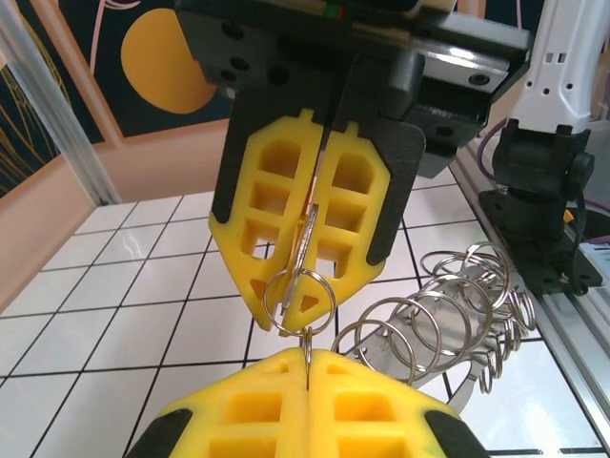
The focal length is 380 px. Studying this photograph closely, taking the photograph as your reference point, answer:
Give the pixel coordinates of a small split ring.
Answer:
(300, 291)

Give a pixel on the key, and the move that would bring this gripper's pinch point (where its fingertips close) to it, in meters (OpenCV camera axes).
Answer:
[307,234], offset (0.000, -0.033, 0.010)

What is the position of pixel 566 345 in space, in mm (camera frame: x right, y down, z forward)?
(246, 107, 348)

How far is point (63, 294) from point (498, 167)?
61.7 centimetres

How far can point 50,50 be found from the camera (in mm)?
680

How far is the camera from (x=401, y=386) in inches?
2.87

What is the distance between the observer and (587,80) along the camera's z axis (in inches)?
13.55

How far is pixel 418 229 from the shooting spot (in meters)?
0.525

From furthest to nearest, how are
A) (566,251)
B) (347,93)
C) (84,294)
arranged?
(84,294) → (566,251) → (347,93)

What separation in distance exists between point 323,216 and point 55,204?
79.4 centimetres

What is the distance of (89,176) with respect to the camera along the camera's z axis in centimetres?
80.5

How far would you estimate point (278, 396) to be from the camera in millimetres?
72

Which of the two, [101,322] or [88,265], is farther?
[88,265]

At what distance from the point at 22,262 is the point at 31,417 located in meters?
0.339

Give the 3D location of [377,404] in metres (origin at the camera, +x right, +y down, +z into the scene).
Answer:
(0.014, 0.033, 0.072)

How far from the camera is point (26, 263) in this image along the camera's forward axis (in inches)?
25.26

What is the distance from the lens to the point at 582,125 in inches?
14.13

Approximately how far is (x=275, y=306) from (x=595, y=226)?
510 mm

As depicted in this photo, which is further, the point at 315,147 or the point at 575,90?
the point at 575,90

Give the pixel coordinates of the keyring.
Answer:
(448, 305)
